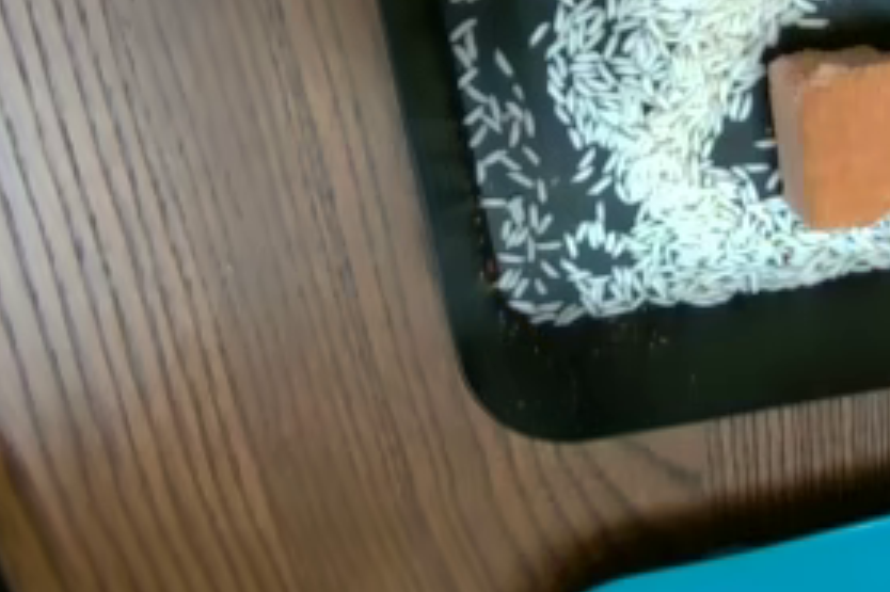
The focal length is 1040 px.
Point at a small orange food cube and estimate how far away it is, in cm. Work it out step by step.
Position in the image: (869, 110)
Endpoints: (863, 48), (875, 217)
Apparent size = sqrt((875 - 863)**2 + (217 - 48)**2) = 169 px
Actual size ~ 3.8 cm
Distance from the camera = focal length * actual size / apparent size = 1040 * 3.8 / 169 = 23.4 cm
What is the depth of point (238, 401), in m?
0.28
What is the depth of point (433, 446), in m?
0.28
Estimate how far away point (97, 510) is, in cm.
28.8
